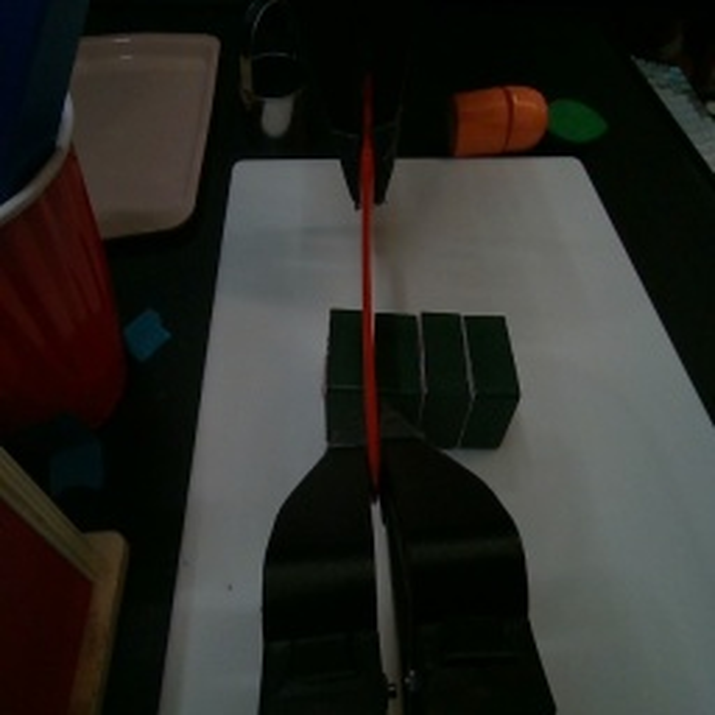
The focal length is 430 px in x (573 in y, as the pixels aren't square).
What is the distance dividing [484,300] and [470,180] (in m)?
0.084

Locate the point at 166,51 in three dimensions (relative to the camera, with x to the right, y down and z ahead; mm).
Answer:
(-165, -197, 364)

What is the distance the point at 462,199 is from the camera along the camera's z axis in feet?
0.897

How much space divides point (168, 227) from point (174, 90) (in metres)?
0.133

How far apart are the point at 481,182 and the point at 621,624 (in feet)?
0.675

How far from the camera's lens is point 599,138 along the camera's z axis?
320 millimetres

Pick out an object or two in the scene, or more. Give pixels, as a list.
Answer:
- knife [367, 252]
- roll [448, 384]

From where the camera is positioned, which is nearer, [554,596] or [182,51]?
[554,596]

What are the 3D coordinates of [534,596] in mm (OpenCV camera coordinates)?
(65, 66, 158)

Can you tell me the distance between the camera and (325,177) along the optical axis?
0.276 metres

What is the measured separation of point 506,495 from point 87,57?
1.351ft

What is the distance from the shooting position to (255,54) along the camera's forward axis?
0.969 ft

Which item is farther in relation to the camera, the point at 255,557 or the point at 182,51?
the point at 182,51

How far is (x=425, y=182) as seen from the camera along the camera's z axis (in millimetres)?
282

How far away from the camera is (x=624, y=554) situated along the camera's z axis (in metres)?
0.162

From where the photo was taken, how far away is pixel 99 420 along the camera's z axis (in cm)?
18.4

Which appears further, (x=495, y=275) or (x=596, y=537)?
(x=495, y=275)

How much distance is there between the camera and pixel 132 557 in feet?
0.520
